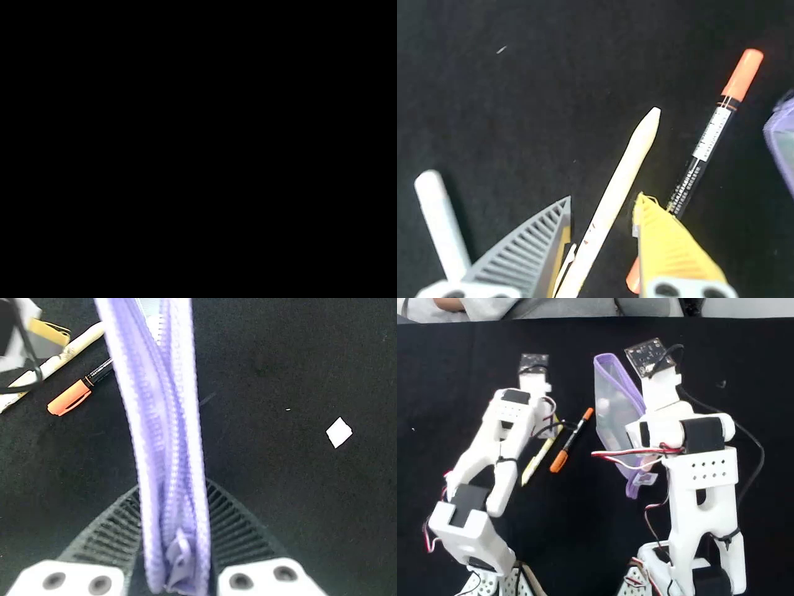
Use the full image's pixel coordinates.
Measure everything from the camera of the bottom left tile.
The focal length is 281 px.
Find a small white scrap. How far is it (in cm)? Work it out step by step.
Location: (339, 432)
Opposite edges: (329, 441), (347, 424)
Apparent size = sqrt((347 - 329)^2 + (441 - 424)^2) = 25 px
Actual size ≈ 2.4 cm
Distance from the camera = focal length * actual size / apparent size = 281 * 2.4 / 25 = 27.0 cm
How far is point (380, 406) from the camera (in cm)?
27.6
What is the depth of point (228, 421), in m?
0.269
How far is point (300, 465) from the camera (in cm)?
27.4
